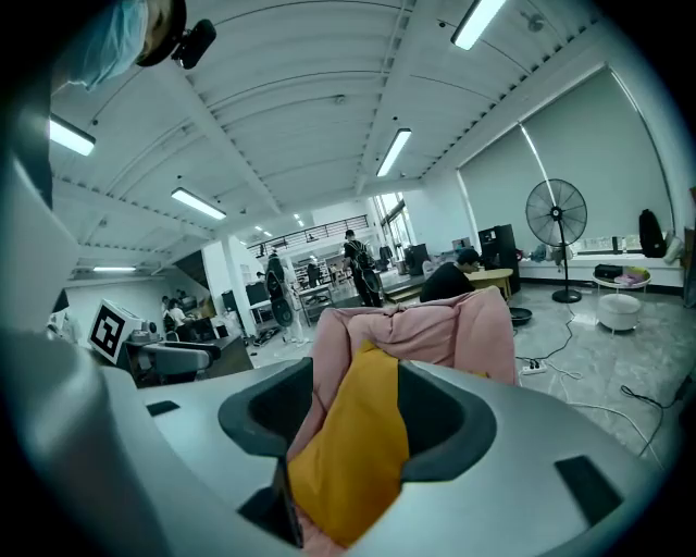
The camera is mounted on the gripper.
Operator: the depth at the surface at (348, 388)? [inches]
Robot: 15.4 in
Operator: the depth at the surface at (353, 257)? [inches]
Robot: 116.2 in
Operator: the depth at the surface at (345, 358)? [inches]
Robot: 22.2 in
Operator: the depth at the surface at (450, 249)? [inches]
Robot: 150.4 in
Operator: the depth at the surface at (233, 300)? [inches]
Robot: 142.9 in
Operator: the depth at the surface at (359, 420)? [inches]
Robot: 12.5 in
